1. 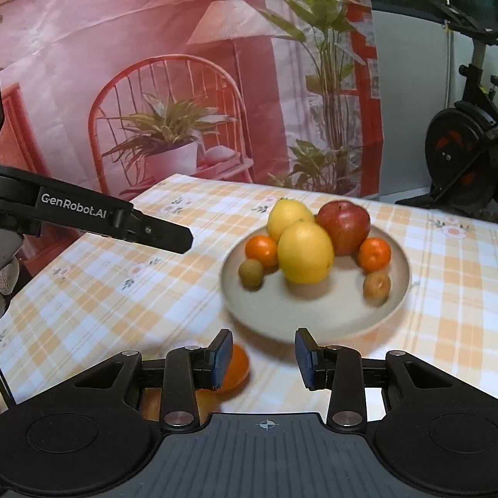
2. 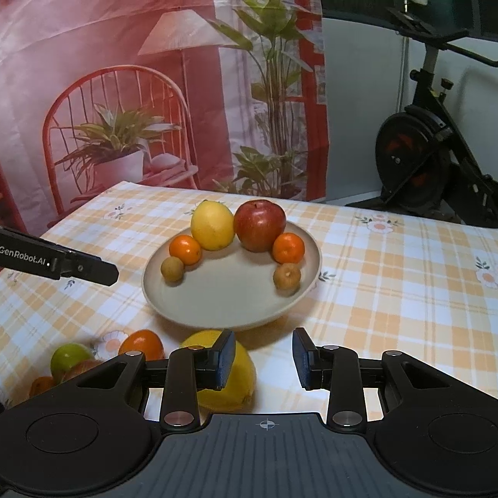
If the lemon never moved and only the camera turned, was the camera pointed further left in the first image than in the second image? yes
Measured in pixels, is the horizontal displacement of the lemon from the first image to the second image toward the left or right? left
